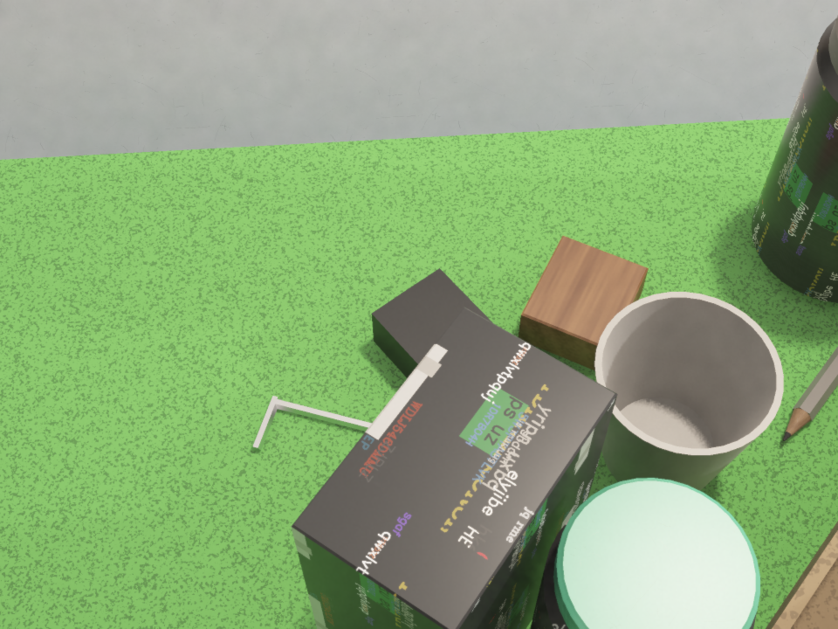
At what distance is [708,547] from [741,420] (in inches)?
5.88

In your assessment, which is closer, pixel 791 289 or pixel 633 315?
pixel 633 315

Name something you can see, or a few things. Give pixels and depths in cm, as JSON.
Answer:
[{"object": "hex key", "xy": [304, 411], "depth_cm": 58.1}]

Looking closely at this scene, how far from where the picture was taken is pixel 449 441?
1.309 ft

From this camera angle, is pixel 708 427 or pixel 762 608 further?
pixel 708 427

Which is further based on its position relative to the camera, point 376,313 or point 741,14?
point 741,14

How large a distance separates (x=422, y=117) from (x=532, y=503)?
2.255 ft

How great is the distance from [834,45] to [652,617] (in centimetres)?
27.0

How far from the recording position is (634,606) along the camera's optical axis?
1.284 feet

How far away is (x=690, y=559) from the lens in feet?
1.312

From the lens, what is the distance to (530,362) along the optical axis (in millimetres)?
415

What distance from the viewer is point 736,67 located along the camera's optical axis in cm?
100.5

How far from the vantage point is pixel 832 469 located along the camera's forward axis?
22.37 inches

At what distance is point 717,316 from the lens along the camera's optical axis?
0.533m

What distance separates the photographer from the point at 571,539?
404 mm

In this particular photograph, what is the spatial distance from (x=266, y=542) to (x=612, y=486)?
198 mm

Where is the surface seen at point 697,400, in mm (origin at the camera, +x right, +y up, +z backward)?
(134, -41, -575)

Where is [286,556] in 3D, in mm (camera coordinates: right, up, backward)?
(-61, -111, -547)
